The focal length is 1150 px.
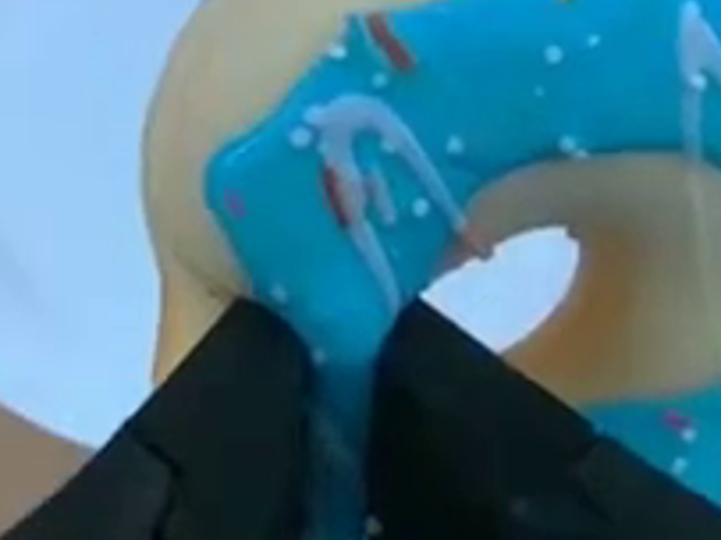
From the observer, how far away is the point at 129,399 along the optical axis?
27.8 centimetres

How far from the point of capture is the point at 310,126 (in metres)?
0.090

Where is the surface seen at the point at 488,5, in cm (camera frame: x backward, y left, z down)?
(-8.8, -1.0, -2.0)

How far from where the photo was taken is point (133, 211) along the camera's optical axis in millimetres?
277

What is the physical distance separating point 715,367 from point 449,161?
0.033 meters

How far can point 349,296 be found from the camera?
9.6 centimetres

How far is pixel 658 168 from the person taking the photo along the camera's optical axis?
0.319 feet

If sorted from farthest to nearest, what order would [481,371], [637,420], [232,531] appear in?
1. [637,420]
2. [481,371]
3. [232,531]

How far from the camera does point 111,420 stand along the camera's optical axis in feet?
0.914

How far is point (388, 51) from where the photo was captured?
0.291 ft

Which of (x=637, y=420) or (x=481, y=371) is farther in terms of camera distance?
(x=637, y=420)

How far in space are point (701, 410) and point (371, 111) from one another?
4.3 cm

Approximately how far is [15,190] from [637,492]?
0.219m

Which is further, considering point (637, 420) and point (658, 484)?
point (637, 420)

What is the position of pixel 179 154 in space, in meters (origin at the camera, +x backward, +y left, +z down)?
(-0.094, 0.015, -0.010)

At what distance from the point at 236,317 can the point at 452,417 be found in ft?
0.079

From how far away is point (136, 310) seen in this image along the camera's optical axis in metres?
0.277

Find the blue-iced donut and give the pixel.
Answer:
[580, 239]
